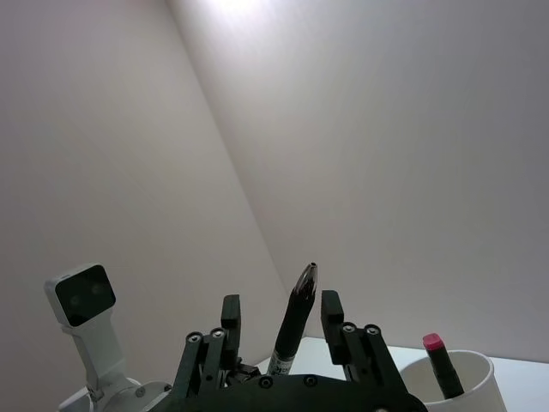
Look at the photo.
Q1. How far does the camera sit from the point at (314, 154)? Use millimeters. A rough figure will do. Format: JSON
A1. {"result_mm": 713}

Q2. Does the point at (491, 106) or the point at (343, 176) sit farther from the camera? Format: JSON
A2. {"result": "point at (343, 176)"}

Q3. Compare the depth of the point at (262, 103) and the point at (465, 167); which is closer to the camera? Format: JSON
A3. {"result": "point at (465, 167)"}

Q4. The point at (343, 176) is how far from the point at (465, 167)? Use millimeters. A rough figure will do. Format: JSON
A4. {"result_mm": 244}

